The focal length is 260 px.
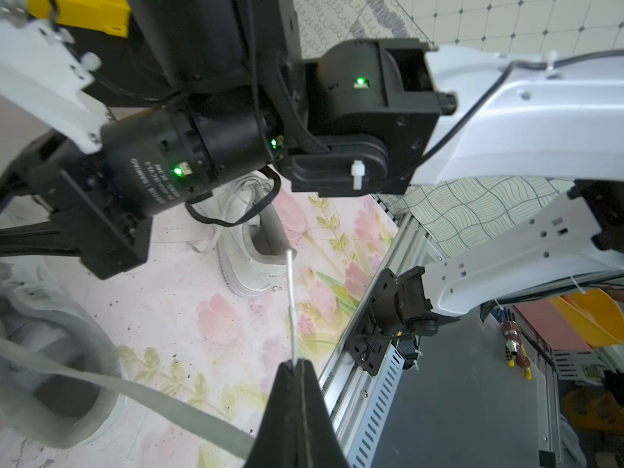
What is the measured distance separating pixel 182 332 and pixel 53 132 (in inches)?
10.15

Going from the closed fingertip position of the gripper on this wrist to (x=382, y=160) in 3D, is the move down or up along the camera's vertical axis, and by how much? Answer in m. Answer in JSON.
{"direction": "up", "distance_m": 0.084}

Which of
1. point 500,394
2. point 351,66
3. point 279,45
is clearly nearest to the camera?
point 279,45

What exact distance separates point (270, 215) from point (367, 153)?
0.24 meters

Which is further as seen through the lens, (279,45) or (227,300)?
(227,300)

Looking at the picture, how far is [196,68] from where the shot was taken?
11.7 centimetres

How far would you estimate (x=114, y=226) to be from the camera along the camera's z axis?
132 millimetres

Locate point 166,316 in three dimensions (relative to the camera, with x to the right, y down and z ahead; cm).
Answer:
(-18.6, 9.8, 32.6)

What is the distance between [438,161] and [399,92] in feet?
0.14

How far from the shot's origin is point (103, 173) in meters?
0.14

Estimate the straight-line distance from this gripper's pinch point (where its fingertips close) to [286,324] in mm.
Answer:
329

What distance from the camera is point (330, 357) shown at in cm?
43.2

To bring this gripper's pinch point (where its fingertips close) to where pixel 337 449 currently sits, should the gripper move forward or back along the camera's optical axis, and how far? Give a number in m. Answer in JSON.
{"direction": "back", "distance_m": 0.035}

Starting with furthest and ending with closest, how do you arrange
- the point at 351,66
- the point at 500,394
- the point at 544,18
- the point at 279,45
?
the point at 500,394
the point at 544,18
the point at 351,66
the point at 279,45

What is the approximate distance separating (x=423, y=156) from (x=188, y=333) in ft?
1.08

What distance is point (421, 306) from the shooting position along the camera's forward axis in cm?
38.5

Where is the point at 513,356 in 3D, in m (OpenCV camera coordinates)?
(0.478, 0.273, 0.666)

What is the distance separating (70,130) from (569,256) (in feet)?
1.23

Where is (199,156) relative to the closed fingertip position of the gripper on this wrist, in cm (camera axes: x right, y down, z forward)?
(-5.9, -9.1, 5.1)

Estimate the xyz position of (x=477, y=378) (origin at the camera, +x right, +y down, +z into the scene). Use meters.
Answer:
(0.354, 0.289, 0.596)

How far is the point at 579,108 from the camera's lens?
143mm

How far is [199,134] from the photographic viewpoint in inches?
5.69

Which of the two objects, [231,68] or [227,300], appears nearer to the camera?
[231,68]

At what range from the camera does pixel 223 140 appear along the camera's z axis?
0.15 metres

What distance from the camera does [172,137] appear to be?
14.1 cm

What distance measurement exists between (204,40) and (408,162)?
117mm

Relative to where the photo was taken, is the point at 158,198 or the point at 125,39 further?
the point at 125,39
